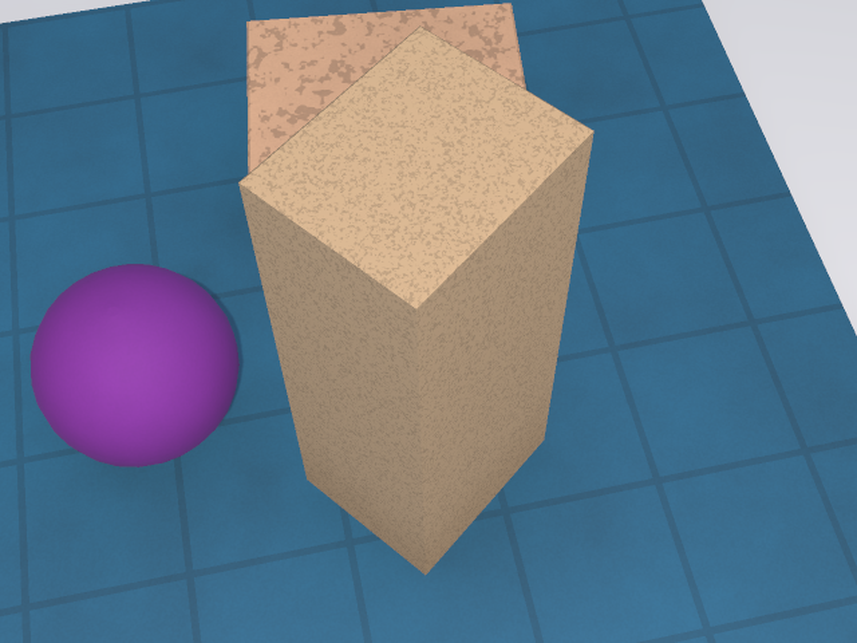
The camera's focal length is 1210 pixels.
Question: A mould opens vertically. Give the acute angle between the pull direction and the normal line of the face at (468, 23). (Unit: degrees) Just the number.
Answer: 0

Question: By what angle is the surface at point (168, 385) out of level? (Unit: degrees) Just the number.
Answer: 50

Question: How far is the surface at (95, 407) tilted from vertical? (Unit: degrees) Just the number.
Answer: 39

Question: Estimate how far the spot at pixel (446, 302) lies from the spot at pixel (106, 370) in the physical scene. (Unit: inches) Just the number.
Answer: 4.8

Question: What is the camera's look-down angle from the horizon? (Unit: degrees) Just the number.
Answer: 58

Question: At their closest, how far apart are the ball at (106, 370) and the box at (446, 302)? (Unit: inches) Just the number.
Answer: 0.9

